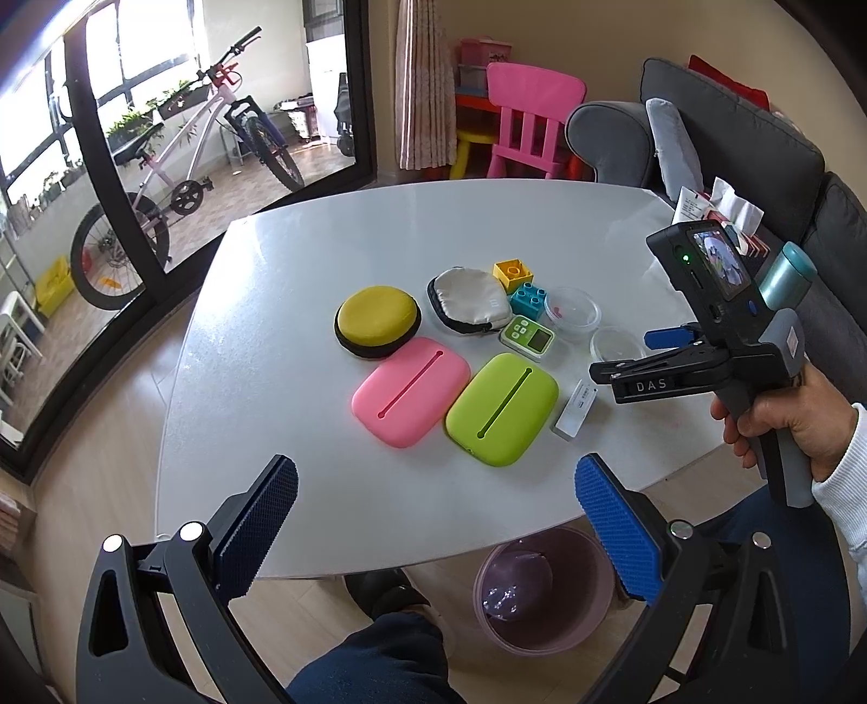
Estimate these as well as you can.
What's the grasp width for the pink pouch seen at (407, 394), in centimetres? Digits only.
9.7
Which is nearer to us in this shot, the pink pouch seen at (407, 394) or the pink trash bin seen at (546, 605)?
pink pouch
